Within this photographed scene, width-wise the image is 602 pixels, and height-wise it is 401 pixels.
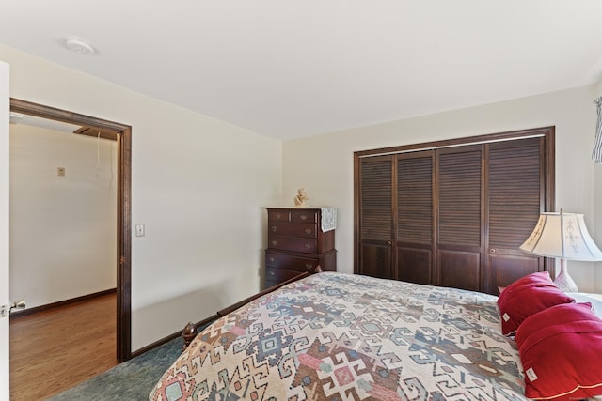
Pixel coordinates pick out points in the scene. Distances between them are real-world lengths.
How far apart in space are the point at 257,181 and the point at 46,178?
2790mm

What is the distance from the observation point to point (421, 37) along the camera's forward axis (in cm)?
157

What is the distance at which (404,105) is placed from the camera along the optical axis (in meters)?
2.69

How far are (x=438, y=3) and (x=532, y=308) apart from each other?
1.64 m

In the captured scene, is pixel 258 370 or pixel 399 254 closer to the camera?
pixel 258 370

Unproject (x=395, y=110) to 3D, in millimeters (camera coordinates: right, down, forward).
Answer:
(1061, -1014, 2828)

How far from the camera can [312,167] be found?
381 centimetres

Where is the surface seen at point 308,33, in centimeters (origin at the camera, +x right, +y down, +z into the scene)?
(4, -102, 153)

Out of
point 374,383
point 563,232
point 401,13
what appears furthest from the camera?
point 563,232

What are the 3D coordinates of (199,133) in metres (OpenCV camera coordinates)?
(-1.17, -0.77, 2.91)

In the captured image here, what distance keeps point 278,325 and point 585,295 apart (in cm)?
217

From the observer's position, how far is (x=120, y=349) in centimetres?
222

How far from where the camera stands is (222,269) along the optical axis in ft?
10.5

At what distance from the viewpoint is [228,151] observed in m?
3.26

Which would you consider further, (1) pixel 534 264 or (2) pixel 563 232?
(1) pixel 534 264

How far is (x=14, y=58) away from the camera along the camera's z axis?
67.4 inches

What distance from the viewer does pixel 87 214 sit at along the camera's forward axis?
12.4 feet

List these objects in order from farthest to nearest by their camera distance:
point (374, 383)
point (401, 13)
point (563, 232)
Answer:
point (563, 232)
point (401, 13)
point (374, 383)

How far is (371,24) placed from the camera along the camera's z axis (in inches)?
57.5

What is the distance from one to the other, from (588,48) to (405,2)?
1452mm

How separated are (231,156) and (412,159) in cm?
227

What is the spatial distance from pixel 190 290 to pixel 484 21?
11.0ft

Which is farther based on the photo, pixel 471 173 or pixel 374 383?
pixel 471 173
